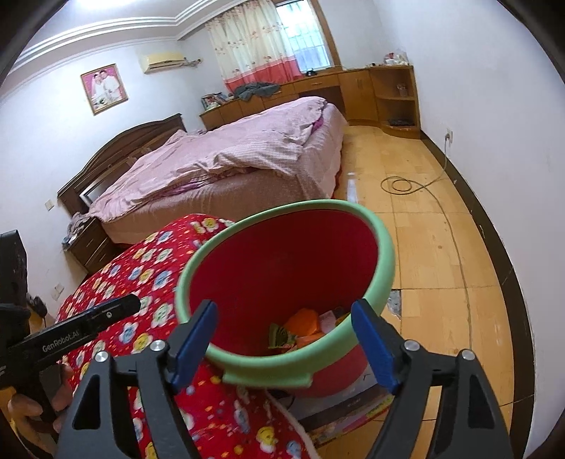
Let me know the depth of the spot at pixel 170,249. A rough figure will do.

Around 36 cm.

Tell me: the spot at pixel 368,107 or the spot at pixel 431,355, which is nearer the camera?

The spot at pixel 431,355.

What's the depth to the spot at pixel 344,394? A rough figure will do.

Around 30 cm.

What's the distance to the spot at pixel 202,83 from the camera position? A rough figure will do.

Around 287 cm.

What distance is the spot at pixel 306,252 from the camera at? A rough figure will do.

Around 35 cm.

How much distance separates the camera from the spot at pixel 121,215? A rough figure will do.

Around 125 cm.

What's the as-the-crow-flies distance from the spot at pixel 121,215 to the spot at pixel 202,83? A rough figure will do.

Around 314 cm.

